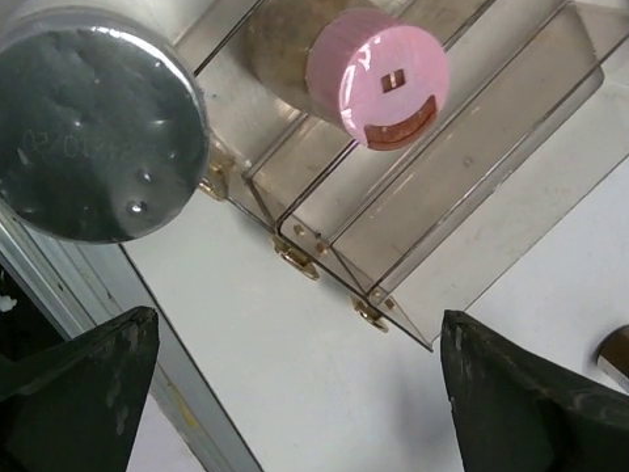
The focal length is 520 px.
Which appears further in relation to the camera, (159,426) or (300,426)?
(300,426)

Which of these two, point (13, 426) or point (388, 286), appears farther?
point (388, 286)

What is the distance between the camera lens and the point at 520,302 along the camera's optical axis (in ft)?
1.538

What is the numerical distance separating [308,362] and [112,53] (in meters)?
0.324

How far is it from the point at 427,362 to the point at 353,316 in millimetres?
108

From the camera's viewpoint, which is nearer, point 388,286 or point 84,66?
point 84,66

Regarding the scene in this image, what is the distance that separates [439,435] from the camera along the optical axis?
0.533 meters

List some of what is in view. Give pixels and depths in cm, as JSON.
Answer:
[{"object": "silver-lidded jar", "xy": [83, 126], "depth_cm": 12.5}]

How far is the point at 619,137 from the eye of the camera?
36.6 cm

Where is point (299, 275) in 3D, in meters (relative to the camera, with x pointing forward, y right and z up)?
(0.363, -0.011, -0.028)

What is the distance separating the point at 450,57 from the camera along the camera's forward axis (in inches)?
12.60

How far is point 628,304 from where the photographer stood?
0.537m

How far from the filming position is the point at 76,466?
0.326 ft

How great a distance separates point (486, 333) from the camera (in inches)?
4.70

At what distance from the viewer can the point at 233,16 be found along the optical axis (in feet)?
0.867

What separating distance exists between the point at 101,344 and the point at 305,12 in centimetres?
17.2

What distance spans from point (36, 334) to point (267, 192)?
6.43 inches

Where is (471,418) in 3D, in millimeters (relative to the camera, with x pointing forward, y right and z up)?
(117, 36, -42)
